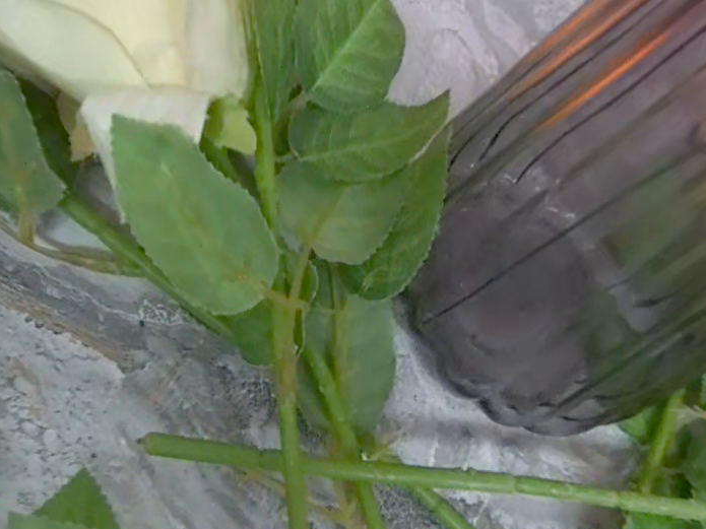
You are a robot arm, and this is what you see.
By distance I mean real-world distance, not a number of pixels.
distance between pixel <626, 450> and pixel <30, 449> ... 19.5 cm
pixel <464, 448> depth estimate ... 21.6 cm
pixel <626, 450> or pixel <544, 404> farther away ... pixel <626, 450>
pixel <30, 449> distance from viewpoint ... 17.5 cm
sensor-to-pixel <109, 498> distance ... 17.6 cm
